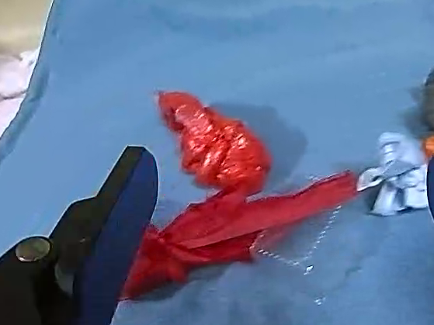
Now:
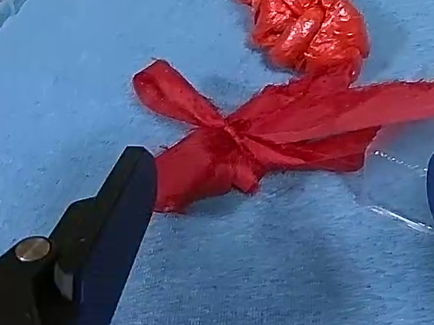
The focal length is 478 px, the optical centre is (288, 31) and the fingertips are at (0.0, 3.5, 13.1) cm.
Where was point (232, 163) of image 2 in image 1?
[164, 263]
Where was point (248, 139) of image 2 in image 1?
[173, 246]
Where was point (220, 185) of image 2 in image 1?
[158, 279]
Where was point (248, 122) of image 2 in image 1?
[172, 234]
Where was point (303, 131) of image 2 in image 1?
[207, 238]
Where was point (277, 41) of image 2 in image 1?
[197, 168]
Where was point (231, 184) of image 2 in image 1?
[166, 277]
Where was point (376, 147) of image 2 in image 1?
[259, 246]
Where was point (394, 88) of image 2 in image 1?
[268, 201]
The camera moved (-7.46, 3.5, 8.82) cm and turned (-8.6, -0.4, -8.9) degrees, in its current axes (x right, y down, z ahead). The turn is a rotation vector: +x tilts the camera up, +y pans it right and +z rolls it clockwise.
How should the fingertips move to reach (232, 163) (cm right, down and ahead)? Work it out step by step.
Same point in image 1: (164, 263)
Lens distortion: too large to triangulate
Depth by eye: about 21.8 cm
Right of the camera: about -2.7 cm
Down from the camera: about 6.2 cm
Offset = (right, down, depth) - fingertips = (-2.7, 6.2, 21.8) - (0.0, 3.5, 13.1) = (-2.7, 2.7, 8.7) cm
If I closed now, would that point be between the fingertips? no
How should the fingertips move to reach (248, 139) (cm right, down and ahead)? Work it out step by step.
Same point in image 1: (173, 246)
Lens distortion: too large to triangulate
Depth by eye: about 22.2 cm
Right of the camera = (x - centre x) * depth / focal length = (248 - 288) * 22.2 / 478 = -1.9 cm
Down from the camera = (y - centre y) * depth / focal length = (139 - 31) * 22.2 / 478 = 5.0 cm
Offset = (right, down, depth) - fingertips = (-1.9, 5.0, 22.2) - (0.0, 3.5, 13.1) = (-1.9, 1.5, 9.1) cm
If I closed now, would that point be between the fingertips? no
